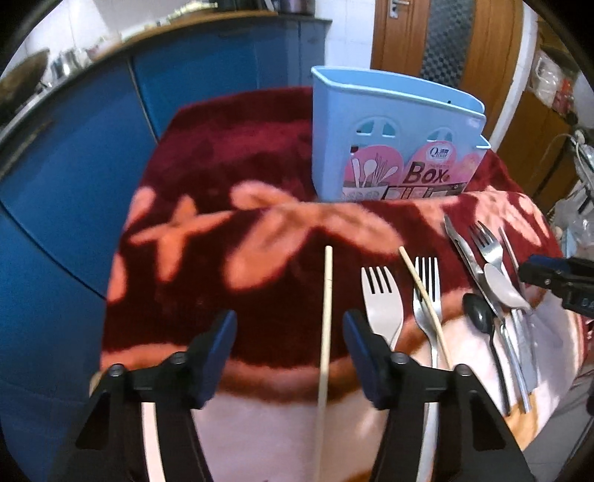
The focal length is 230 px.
Question: how far away is the wooden chopstick located at column 326, row 319 from the camera in this shot
Use centimeters.
Answer: 13.7

Question: For my depth test, please say which of the metal fork located at column 435, row 298 and the surface at column 182, row 162 is the farther object.
Answer: surface at column 182, row 162

Question: The white plastic fork located at column 382, row 304 and the surface at column 247, row 420: which one is nearer to the camera?
Answer: surface at column 247, row 420

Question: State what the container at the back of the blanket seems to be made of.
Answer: It seems to be made of plastic.

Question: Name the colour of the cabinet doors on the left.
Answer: The cabinet doors on the left are blue.

Question: What's the length of the vector from the white plastic fork located at column 382, row 304 to the light blue utensil box located at column 394, row 148? Use centimeters.
Answer: 11.5

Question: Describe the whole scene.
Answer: Forks, spoons, thin sticks and other utensils are laid out on a patterned blanket, with a container standing behind them. Cabinets and a cluttered worktop are on the left, and a door is in the background. Dark gripper fingers reach in from the bottom of the view.

